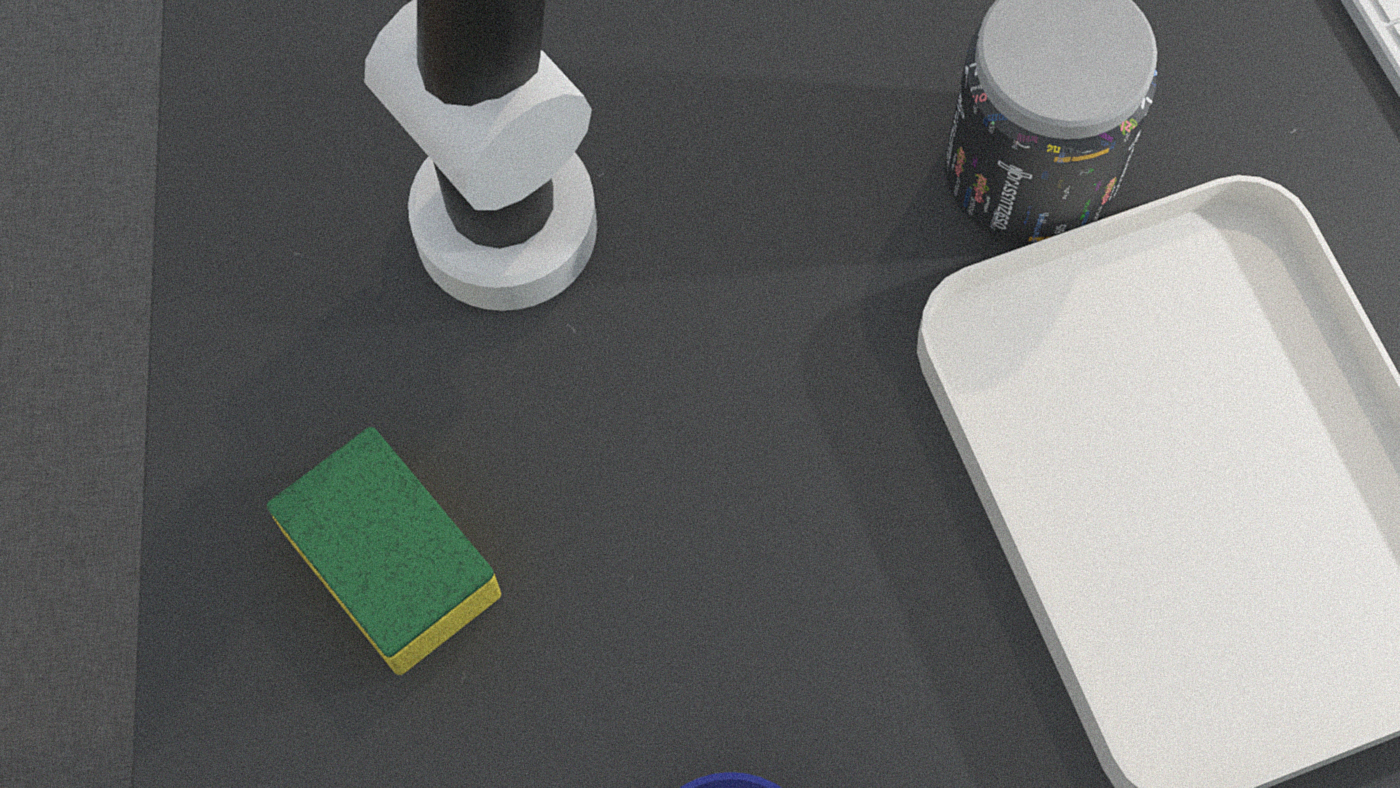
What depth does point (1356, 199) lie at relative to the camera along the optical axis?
1027 millimetres

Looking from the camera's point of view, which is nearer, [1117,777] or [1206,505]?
[1117,777]

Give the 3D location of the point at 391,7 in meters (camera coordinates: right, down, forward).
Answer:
(-0.165, -0.207, 1.075)

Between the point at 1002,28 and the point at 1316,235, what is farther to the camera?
the point at 1316,235

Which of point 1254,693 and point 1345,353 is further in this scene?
point 1345,353

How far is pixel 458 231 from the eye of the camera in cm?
98.4

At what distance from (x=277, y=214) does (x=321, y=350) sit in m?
0.081

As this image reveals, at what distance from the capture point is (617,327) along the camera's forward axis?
100.4 centimetres

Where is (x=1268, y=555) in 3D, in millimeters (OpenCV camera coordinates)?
(269, 77, 953)

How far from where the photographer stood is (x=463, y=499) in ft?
3.183

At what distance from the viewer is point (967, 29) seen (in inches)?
42.00

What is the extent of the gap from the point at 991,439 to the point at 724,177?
7.66 inches

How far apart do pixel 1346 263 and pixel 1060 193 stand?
0.165 metres

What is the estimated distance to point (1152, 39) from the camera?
923mm

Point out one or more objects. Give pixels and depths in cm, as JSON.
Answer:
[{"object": "sponge", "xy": [385, 550], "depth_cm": 92.1}]

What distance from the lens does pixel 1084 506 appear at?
0.963 metres

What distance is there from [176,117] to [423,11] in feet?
0.904

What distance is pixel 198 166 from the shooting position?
1040 millimetres
